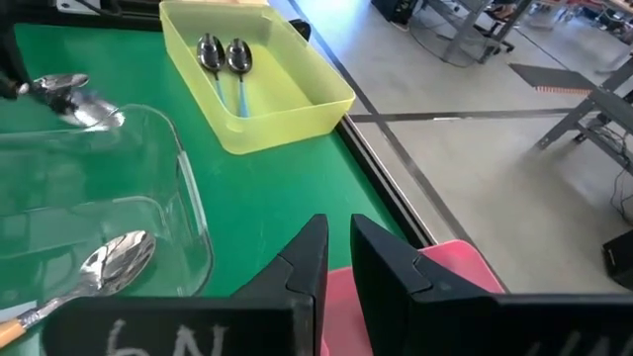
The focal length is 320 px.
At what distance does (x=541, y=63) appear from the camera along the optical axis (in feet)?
12.30

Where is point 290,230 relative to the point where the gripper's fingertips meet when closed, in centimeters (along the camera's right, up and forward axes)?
(-3.6, -4.0, 23.6)

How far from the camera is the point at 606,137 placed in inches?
91.00

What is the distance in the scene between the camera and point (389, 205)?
405 mm

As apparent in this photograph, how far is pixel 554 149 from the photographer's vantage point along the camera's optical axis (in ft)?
8.20

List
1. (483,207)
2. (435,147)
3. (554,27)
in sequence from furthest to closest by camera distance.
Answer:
1. (554,27)
2. (435,147)
3. (483,207)

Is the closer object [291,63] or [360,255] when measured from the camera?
[360,255]

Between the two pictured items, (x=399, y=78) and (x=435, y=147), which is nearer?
(x=435, y=147)

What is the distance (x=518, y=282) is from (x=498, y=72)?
2.42 meters

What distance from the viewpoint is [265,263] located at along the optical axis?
12.35 inches

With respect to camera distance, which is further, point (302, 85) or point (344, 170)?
point (302, 85)

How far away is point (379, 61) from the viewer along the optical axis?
258.1cm

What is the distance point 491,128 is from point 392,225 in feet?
7.95

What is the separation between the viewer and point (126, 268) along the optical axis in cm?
24.9

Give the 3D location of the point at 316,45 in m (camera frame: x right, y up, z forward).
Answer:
(0.012, 0.986, 2.443)

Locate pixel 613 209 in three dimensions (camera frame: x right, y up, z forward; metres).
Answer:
(2.069, -0.232, 2.202)

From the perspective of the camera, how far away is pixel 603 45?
5110mm

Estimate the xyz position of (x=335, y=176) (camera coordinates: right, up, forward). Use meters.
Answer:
(0.027, -0.001, 0.418)

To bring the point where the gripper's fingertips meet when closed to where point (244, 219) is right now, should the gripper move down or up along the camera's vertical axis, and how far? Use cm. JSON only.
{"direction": "down", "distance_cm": 2.7}

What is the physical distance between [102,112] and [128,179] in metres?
0.10

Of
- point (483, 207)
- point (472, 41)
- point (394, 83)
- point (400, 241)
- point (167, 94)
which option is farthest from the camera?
point (472, 41)

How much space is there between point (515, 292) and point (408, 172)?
76.6 cm

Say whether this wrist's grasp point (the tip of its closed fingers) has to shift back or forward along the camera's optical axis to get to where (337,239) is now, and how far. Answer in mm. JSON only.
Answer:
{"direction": "forward", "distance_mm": 247}

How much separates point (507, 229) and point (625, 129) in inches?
41.37

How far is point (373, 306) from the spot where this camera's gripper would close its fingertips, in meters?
0.03

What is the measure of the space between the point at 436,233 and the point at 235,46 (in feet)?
4.56

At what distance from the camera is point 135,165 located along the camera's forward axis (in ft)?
1.11
